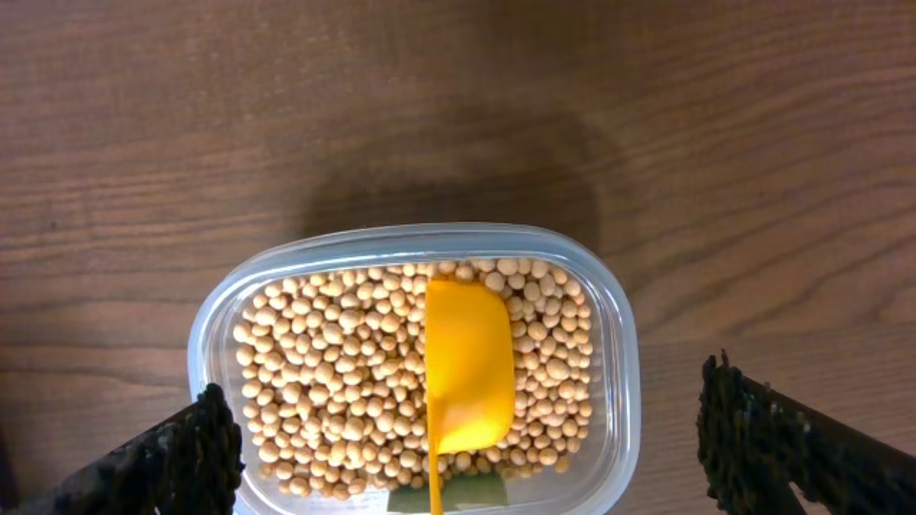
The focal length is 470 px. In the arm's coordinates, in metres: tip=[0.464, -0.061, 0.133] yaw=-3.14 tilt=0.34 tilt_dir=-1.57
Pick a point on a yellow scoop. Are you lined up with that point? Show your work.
Yellow scoop: at (468, 336)
Where the gripper would land: (454, 336)
Offset right in the picture ≈ 0.005 m
Offset up in the picture ≈ 0.000 m
Picture right, in the arm's axes = (cos(yaw), sin(yaw)) = (cos(-3.14), sin(-3.14)) = (-1.000, -0.002)
Picture up, in the arm's axes = (-sin(yaw), cos(yaw)) = (0.002, -1.000)
Move = offset right * picture right + offset up * picture up = 0.005 * (-1.000, -0.002) + 0.000 * (0.002, -1.000) = (-0.005, 0.000) m
Target = tip + move = (0.464, -0.061) + (-0.005, 0.000) = (0.459, -0.061) m
Distance to move = sqrt((-0.005)^2 + 0.000^2) = 0.005 m
Lined up (within 0.02 m)? 0.005 < 0.02, so yes
